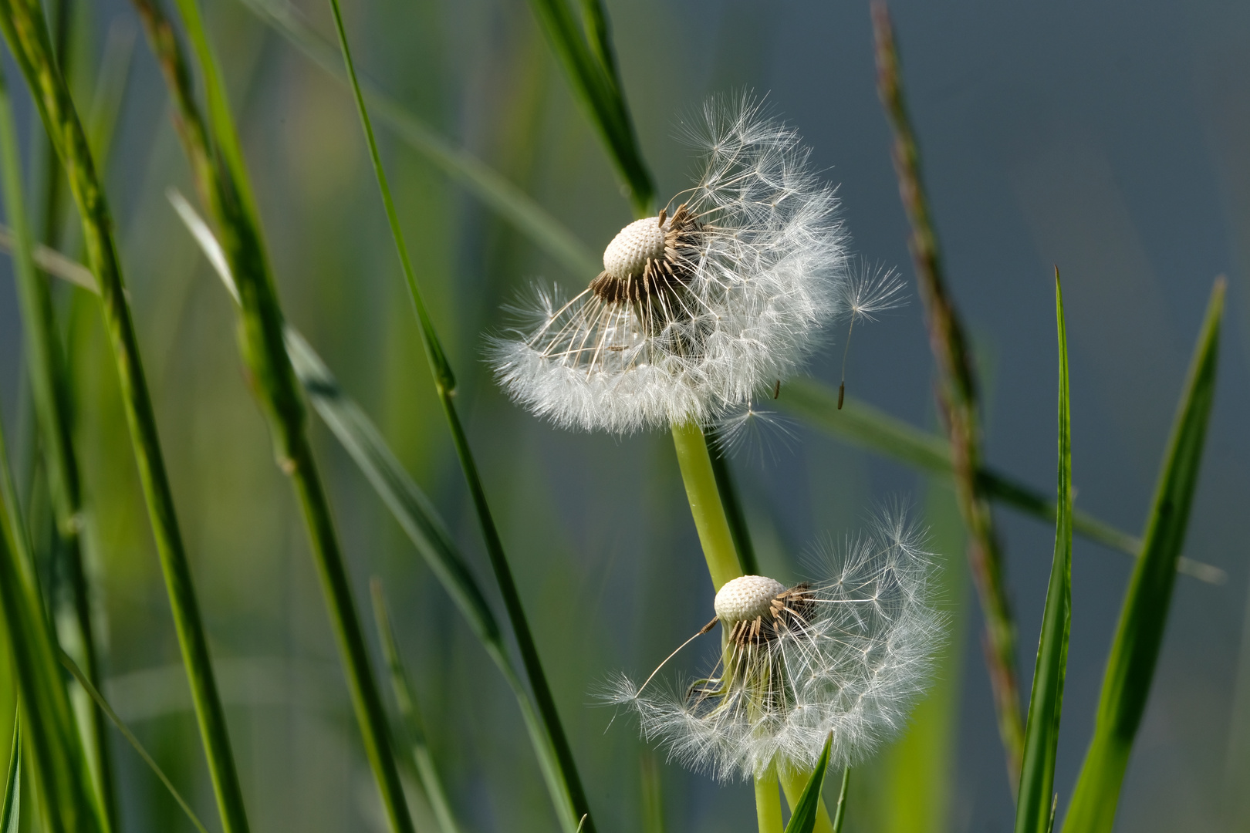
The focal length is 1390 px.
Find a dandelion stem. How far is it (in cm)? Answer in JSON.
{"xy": [707, 504], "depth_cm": 13.7}
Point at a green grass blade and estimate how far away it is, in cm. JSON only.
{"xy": [937, 461], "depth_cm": 19.9}
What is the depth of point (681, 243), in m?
0.152
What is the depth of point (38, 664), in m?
0.142
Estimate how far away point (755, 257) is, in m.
0.165
